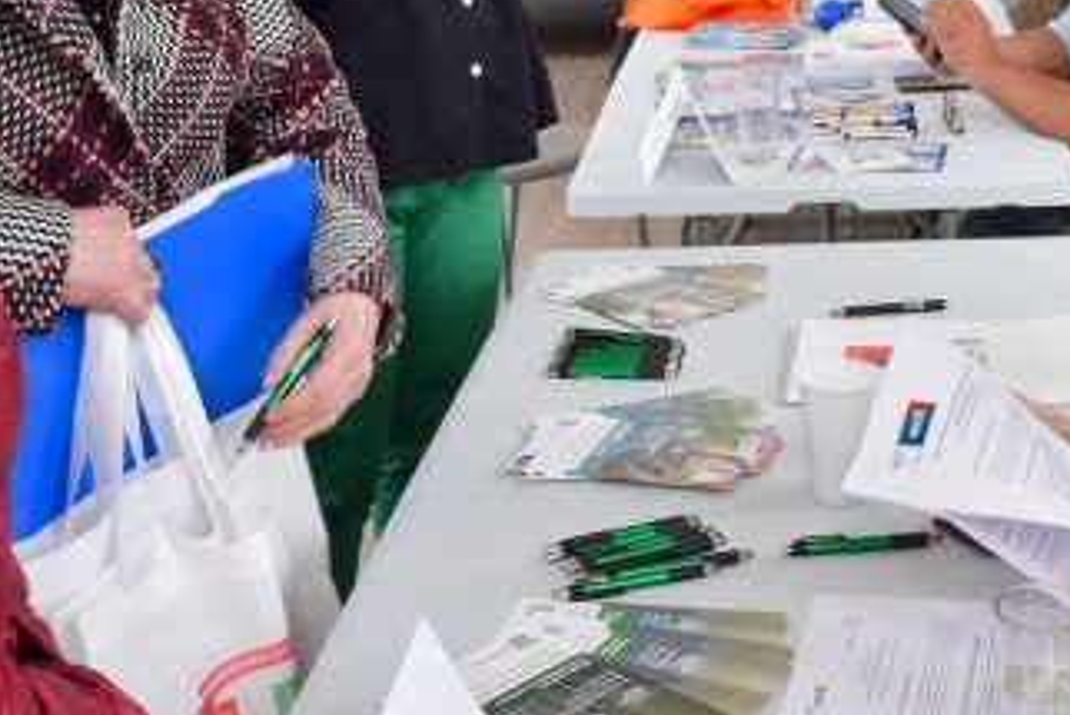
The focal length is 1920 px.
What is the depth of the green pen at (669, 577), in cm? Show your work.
Edges: (564, 594), (749, 558)
True size parallel to the image plane ≈ 15.6 cm
Apparent size = sqrt((749 - 564)^2 + (594 - 558)^2) = 188 px
Depth = focal length * true size / apparent size = 1920 * 15.6 / 188 = 159.3 cm
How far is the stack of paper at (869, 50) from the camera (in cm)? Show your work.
Edges: (804, 68), (933, 68)
True size parallel to the image plane ≈ 23.9 cm
Apparent size = 933 - 804 = 129 px
Depth = focal length * true size / apparent size = 1920 * 23.9 / 129 = 355.7 cm
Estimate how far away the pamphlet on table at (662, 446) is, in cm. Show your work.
Edges: (518, 444), (785, 444)
True size parallel to the image plane ≈ 25.5 cm
Apparent size = 785 - 518 = 267 px
Depth = focal length * true size / apparent size = 1920 * 25.5 / 267 = 183.4 cm
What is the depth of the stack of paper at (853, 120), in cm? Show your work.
Edges: (803, 121), (916, 116)
True size parallel to the image plane ≈ 17.8 cm
Apparent size = sqrt((916 - 803)^2 + (121 - 116)^2) = 113 px
Depth = focal length * true size / apparent size = 1920 * 17.8 / 113 = 302.4 cm
